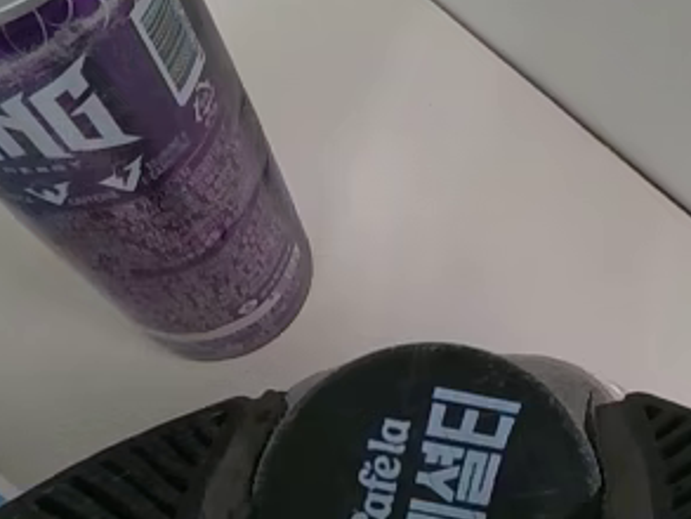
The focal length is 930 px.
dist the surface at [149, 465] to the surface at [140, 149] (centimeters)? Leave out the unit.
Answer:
9.5
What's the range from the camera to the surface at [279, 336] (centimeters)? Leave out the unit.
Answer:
28.3
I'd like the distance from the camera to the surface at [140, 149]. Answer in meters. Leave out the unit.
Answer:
0.189
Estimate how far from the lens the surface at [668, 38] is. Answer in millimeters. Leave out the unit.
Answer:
246
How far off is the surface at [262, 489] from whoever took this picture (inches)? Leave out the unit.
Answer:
3.9
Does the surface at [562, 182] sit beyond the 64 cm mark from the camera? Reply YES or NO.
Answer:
NO
